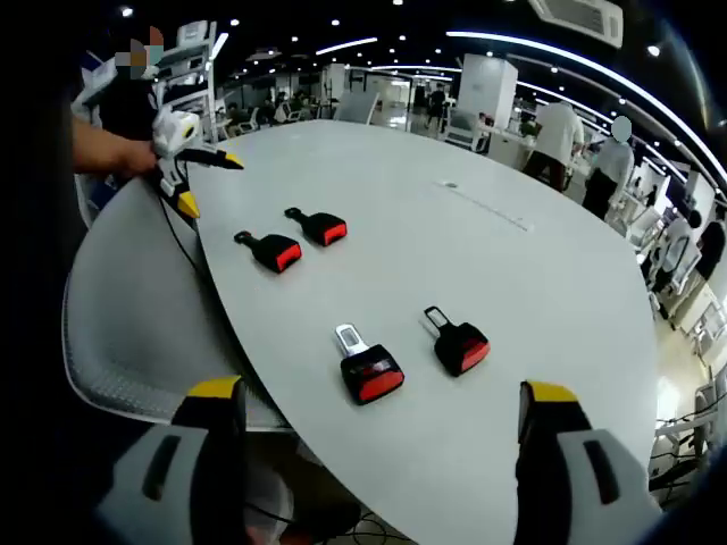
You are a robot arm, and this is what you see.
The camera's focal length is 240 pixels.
Depth check: which is nearer the camera, the surface at (384, 311) or the surface at (429, 260)? Answer in JSON. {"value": "surface at (384, 311)"}
Where along the depth axis is the surface at (528, 235), counting from the camera? Give it in centimetres. Roughly is fine. Answer in JSON. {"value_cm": 46}
Checking: how far is the surface at (507, 162) from my camera right now? Give it in centimetres. Roughly is fine. Answer in JSON. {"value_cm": 260}
what depth is the surface at (217, 211) at
Give it in centimetres. Roughly is fine. Answer in JSON. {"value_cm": 46}
The surface at (376, 424): less than 40 centimeters from camera? Answer in JSON. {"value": true}
